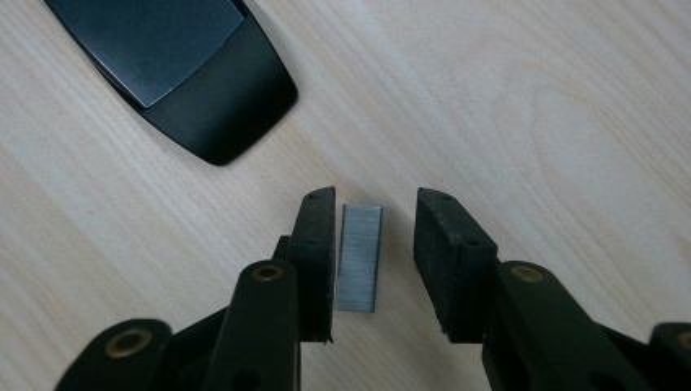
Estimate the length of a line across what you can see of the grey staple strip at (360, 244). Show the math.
Physical size: about 2.8 cm
Edges: (355, 310), (363, 206)
Size in the image = sqrt((363 - 355)^2 + (310 - 206)^2) = 104 px
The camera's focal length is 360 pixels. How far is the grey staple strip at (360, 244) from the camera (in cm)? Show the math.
Depth = focal length * physical size / size in the image = 360 * 2.8 / 104 = 9.7 cm
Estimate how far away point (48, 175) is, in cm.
12.4
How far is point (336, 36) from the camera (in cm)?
12.3
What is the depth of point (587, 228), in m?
0.121
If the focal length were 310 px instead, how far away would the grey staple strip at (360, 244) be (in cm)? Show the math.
Depth = focal length * physical size / size in the image = 310 * 2.8 / 104 = 8.3 cm
